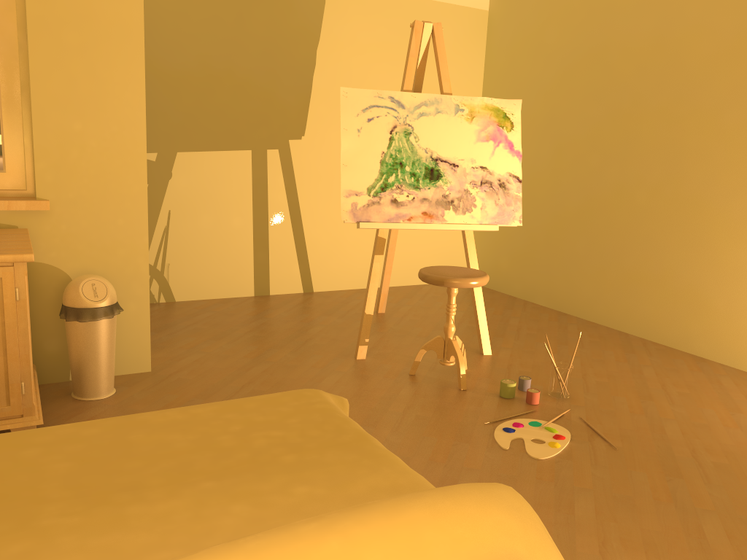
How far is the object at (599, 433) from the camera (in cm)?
272.0
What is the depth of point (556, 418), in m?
2.828
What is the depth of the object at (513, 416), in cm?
283.5
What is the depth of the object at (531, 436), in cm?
265.1
